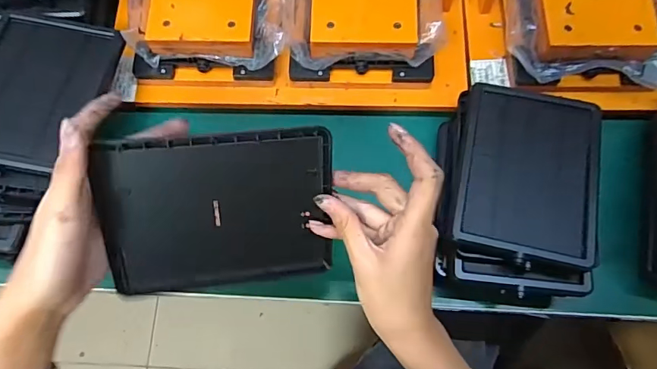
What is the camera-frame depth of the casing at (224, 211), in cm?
32.7
